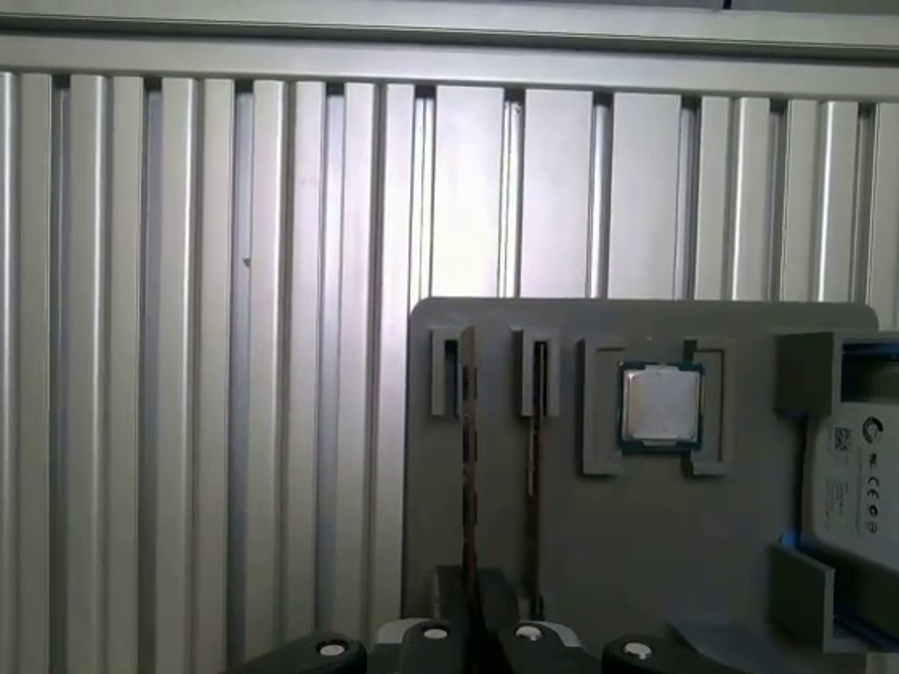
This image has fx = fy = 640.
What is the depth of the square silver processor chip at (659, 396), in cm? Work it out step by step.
Actual size ≈ 3.4 cm
Opposite edges: (658, 446), (661, 364)
Size in pixels = √((661 - 658)² + (446 - 364)²) = 82 px
Distance = focal length × actual size / size in pixels = 640 × 3.4 / 82 = 26.5 cm
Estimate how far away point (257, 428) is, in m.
0.278
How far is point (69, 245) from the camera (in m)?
0.275
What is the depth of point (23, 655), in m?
0.280
